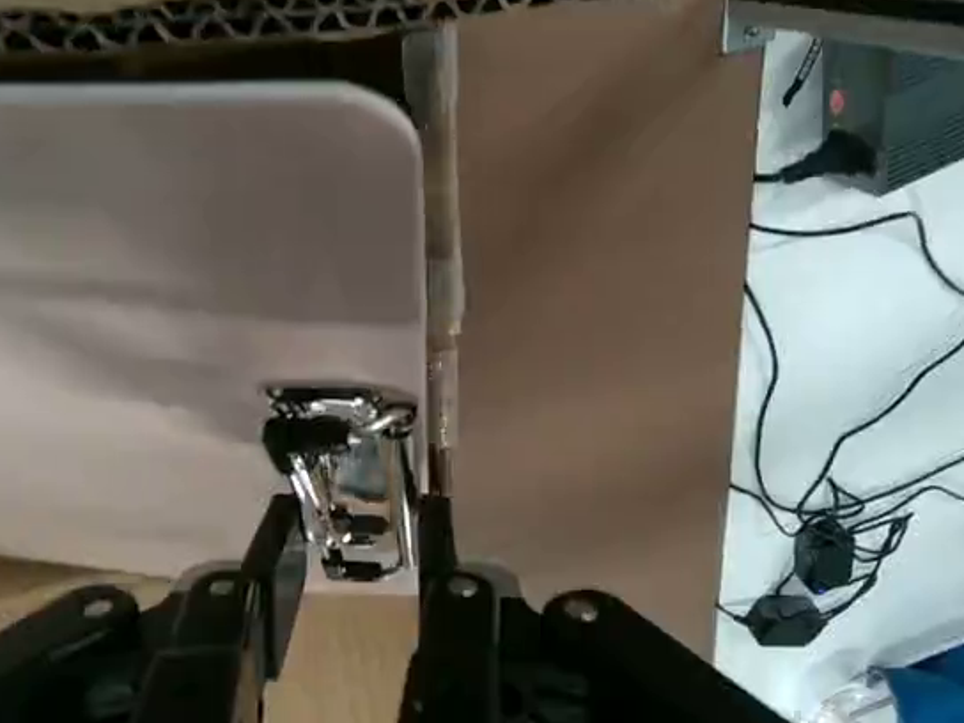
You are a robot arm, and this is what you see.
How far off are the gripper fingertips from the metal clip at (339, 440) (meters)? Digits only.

0.032

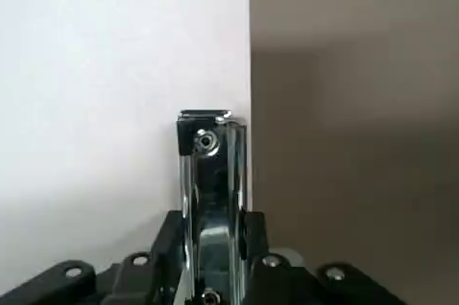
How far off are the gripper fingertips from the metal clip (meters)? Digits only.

0.043

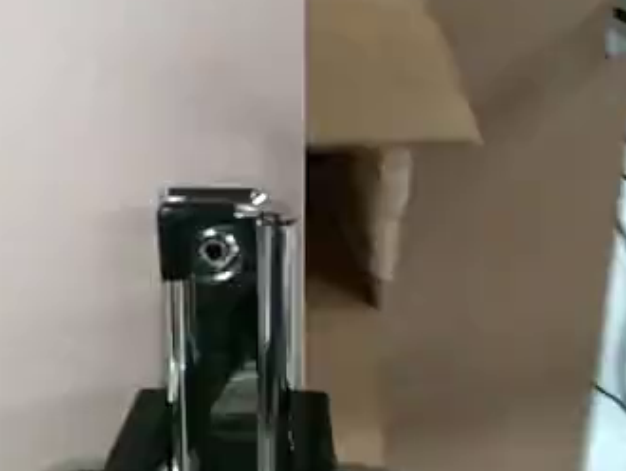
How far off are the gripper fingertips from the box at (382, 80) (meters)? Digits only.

0.261

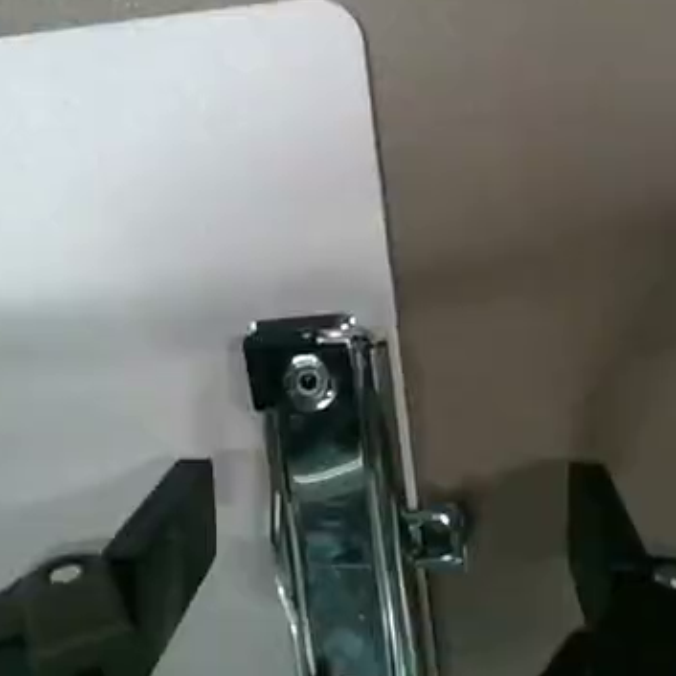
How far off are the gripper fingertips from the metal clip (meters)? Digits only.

0.015

